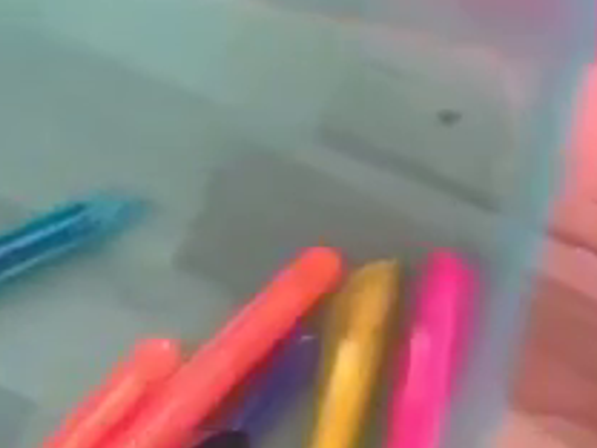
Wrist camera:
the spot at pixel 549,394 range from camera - 22 cm
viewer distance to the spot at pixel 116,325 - 24 cm
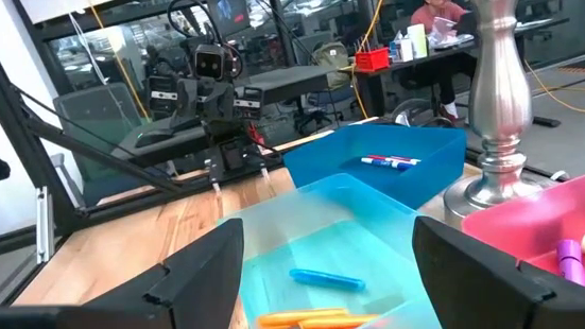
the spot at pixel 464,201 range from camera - 39 cm
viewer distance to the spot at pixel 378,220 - 42 cm
